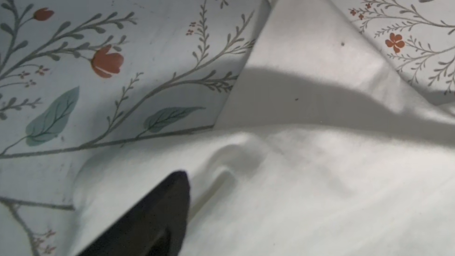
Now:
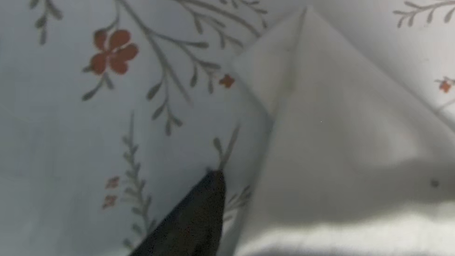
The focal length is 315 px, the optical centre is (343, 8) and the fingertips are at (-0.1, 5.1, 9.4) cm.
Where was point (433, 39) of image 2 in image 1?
out of view
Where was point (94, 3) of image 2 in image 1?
out of view
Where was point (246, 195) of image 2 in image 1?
[252, 43]
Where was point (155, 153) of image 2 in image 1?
[213, 15]
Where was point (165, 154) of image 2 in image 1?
[218, 16]
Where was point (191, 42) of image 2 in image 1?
out of view
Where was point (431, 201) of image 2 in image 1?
[342, 56]
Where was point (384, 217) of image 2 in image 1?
[319, 58]
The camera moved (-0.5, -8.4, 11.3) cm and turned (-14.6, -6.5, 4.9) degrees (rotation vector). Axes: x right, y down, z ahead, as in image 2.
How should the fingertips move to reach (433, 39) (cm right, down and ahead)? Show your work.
In image 1: out of view, so can't triangulate
Depth ≈ 11.2 cm
Right of the camera = (x - centre x) · depth / focal length = (433 - 343) · 11.2 / 315 = 3.2 cm
Down from the camera = (y - centre y) · depth / focal length = (39 - 8) · 11.2 / 315 = 1.1 cm
From the fingertips = (right, down, depth) - fingertips = (3.2, 1.1, 11.2) - (-0.1, 5.1, 9.4) = (3.3, -4.0, 1.8) cm
Is that point where the fingertips would close? no
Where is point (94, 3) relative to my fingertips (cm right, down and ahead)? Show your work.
In image 1: out of view, so can't triangulate
Depth ≈ 9.4 cm
Right of the camera = (x - centre x) · depth / focal length = (94 - 343) · 9.4 / 315 = -7.4 cm
Down from the camera = (y - centre y) · depth / focal length = (3 - 8) · 9.4 / 315 = -0.1 cm
From the fingertips = (right, down, depth) - fingertips = (-7.4, -0.1, 9.4) - (-0.1, 5.1, 9.4) = (-7.3, -5.2, 0.0) cm
Is that point where the fingertips would close? no
